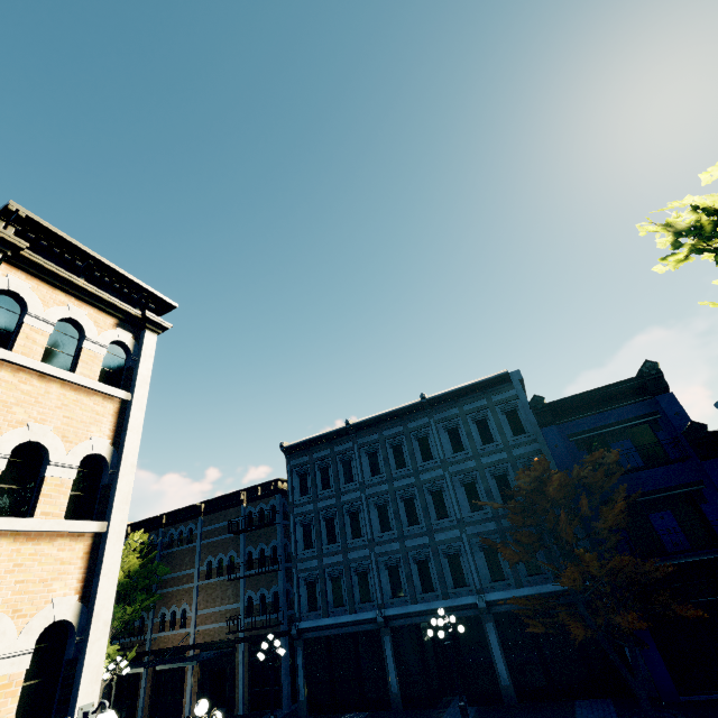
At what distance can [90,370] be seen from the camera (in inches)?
276

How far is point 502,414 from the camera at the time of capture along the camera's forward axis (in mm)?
19250

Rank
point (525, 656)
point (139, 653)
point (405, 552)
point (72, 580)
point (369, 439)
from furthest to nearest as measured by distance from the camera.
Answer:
point (139, 653)
point (369, 439)
point (405, 552)
point (525, 656)
point (72, 580)

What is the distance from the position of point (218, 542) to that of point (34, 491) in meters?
22.6

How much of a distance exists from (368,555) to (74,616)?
1597 centimetres

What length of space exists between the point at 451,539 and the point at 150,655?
22086 millimetres

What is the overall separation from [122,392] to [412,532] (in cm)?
1617

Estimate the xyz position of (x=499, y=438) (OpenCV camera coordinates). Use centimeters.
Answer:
(739, 415, 1884)

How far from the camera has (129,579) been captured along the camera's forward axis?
21.5m

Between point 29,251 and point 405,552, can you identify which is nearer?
point 29,251

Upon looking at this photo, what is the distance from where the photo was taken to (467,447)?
63.6ft

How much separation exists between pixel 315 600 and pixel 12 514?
18.1m

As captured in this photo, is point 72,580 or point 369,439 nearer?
point 72,580

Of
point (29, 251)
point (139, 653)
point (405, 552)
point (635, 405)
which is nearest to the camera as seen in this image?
point (29, 251)

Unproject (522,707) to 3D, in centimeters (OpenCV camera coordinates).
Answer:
(639, 1365, 1406)

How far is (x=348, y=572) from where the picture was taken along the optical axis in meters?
19.3

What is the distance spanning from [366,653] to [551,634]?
8.58 metres

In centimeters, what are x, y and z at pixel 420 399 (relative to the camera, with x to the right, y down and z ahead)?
(361, 242, 2120)

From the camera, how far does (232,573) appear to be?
77.9ft

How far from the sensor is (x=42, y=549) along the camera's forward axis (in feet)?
17.7

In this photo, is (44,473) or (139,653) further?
(139,653)

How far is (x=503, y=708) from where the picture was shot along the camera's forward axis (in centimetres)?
1430

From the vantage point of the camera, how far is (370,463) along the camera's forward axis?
2145cm
